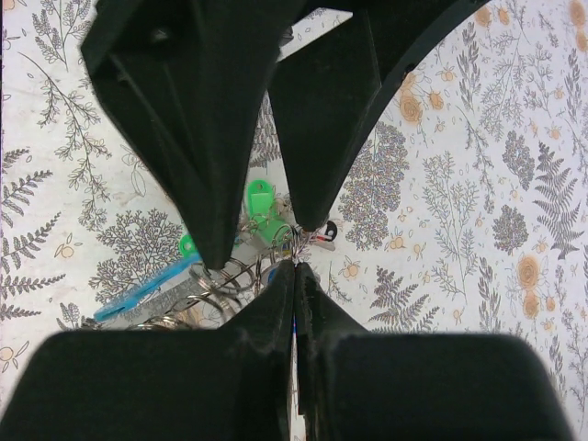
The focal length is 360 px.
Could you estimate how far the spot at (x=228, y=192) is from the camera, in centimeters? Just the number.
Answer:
10.9
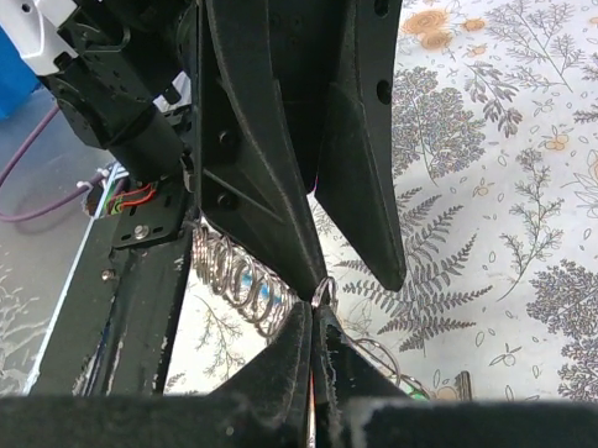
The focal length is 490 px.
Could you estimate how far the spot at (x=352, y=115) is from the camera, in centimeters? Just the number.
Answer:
19.7
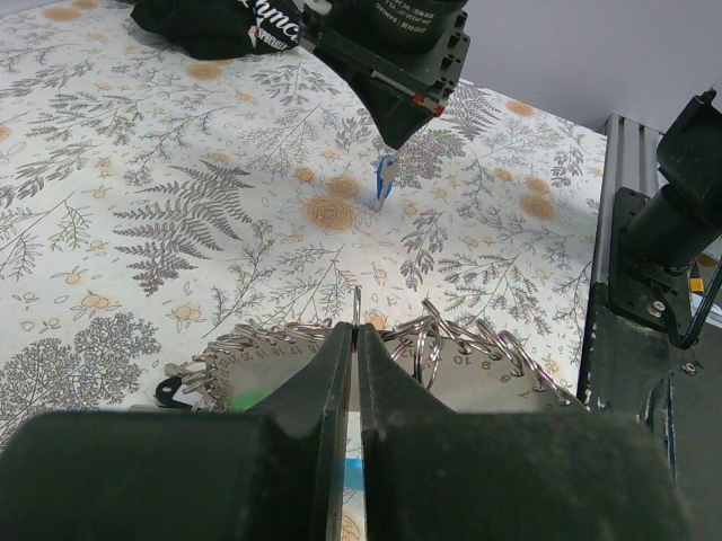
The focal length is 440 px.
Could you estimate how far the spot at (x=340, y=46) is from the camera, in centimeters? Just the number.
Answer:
24.5
